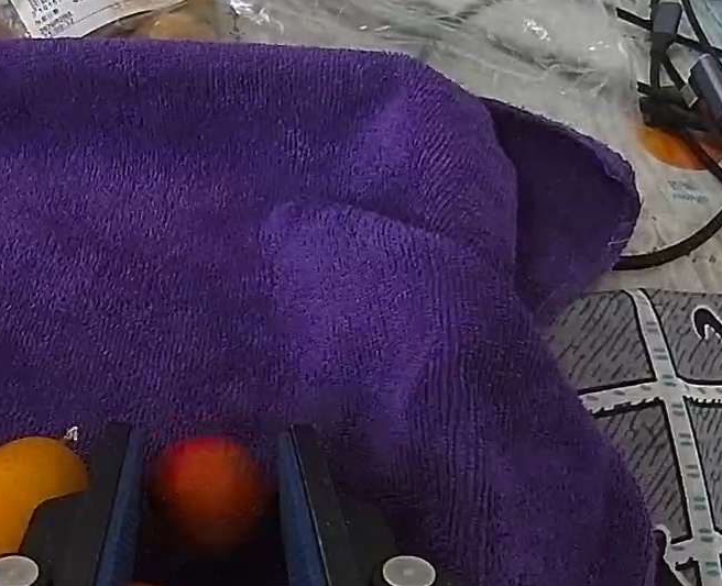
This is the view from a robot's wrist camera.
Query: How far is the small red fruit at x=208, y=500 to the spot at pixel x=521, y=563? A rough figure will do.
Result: Roughly 0.05 meters
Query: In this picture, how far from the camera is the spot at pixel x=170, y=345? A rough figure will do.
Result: Roughly 0.15 meters
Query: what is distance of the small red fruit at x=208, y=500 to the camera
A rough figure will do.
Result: Roughly 0.11 meters
